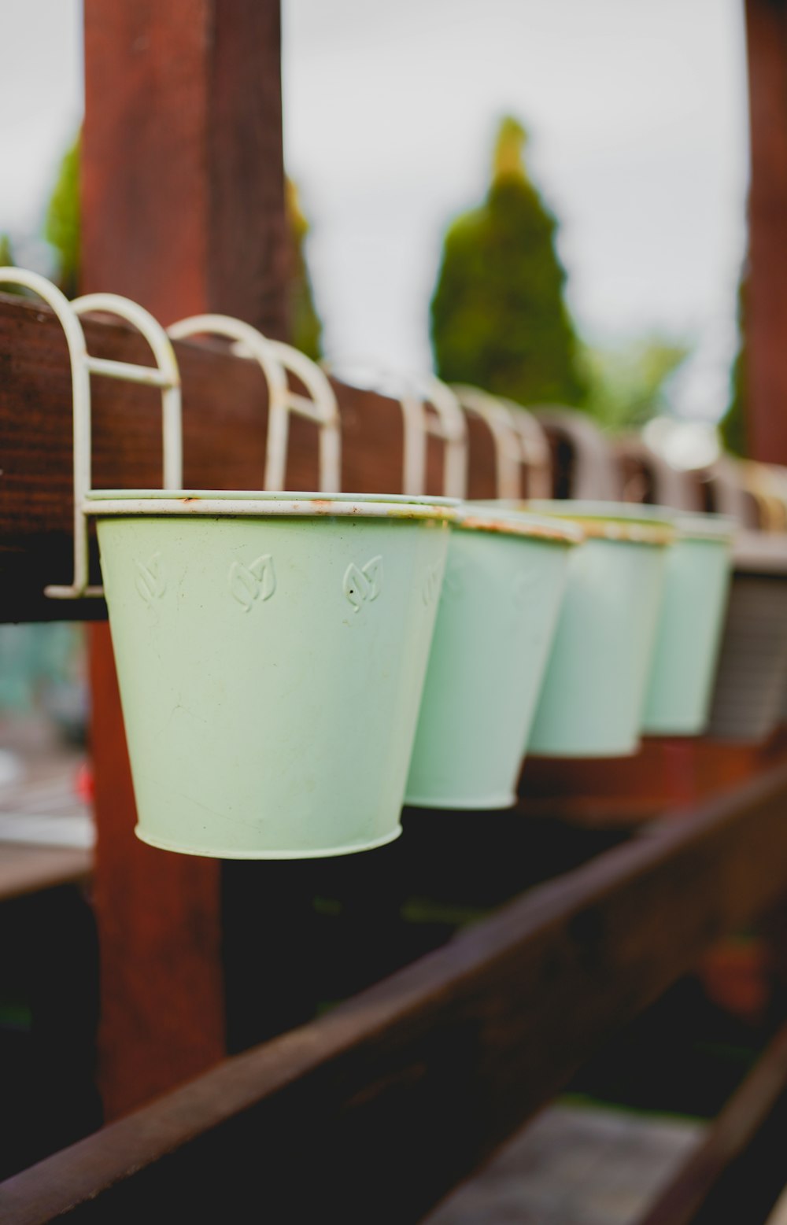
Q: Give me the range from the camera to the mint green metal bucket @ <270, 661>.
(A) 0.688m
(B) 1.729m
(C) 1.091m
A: (A) 0.688m
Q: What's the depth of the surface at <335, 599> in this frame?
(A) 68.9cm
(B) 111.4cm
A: (A) 68.9cm
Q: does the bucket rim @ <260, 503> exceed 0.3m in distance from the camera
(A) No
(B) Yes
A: (B) Yes
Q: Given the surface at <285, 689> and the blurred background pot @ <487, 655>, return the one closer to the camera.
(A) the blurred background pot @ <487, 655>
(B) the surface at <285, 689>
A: (B) the surface at <285, 689>
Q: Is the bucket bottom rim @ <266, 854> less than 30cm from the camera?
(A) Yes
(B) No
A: (B) No
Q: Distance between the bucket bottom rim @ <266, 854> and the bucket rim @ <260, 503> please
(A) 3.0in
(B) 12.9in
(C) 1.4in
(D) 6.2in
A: (D) 6.2in
